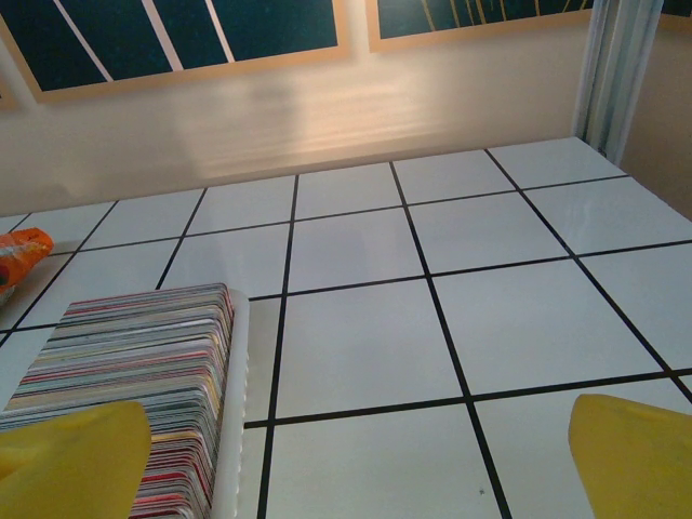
Depth estimate for point (619, 403), please.
A) 15.6 centimetres B) 7.9 centimetres
B
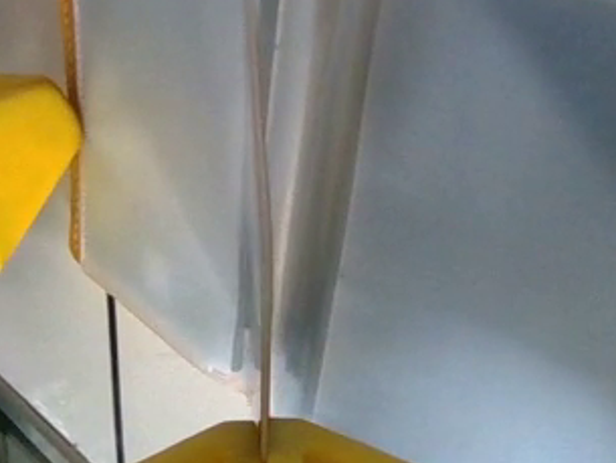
Depth estimate for point (57, 229), please.
A) 3.7 centimetres B) 11.9 centimetres C) 21.5 centimetres D) 6.6 centimetres
C
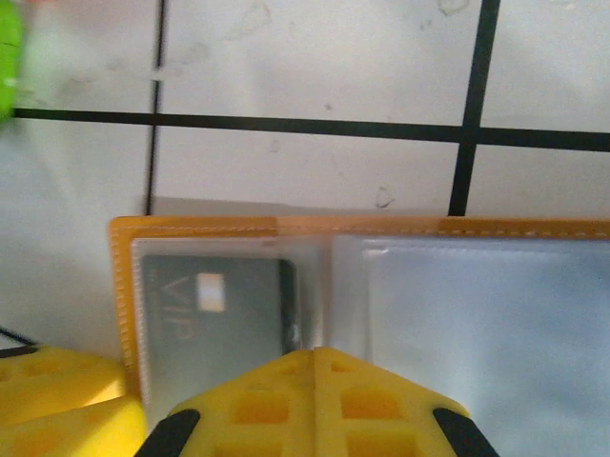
Depth estimate for point (504, 161), please.
A) 15.0 centimetres B) 4.9 centimetres C) 8.6 centimetres
C
